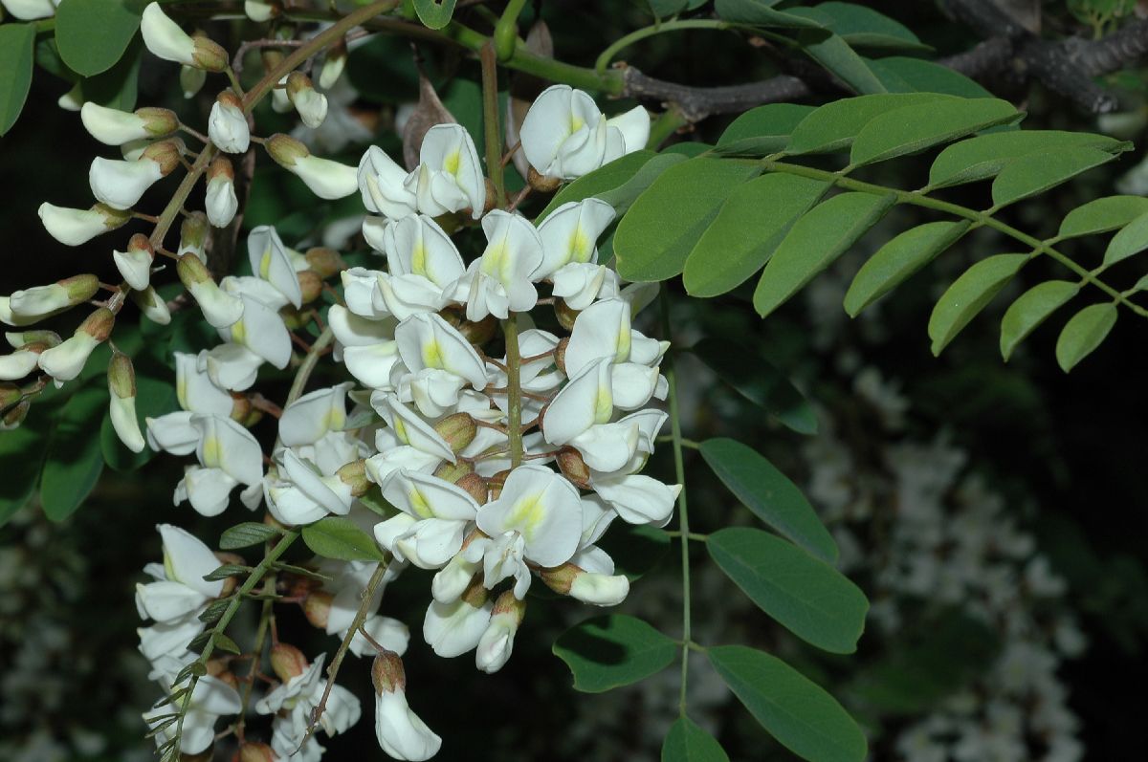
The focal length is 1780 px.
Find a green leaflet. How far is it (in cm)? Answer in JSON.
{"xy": [1004, 153], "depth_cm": 28.1}
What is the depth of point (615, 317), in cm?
26.4
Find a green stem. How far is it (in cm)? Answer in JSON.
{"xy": [679, 498], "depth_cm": 33.5}
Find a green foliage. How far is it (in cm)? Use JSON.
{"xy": [792, 586], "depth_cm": 33.0}
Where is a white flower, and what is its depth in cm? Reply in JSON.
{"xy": [578, 133], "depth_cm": 28.5}
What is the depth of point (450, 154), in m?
0.274
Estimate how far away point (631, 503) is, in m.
0.266
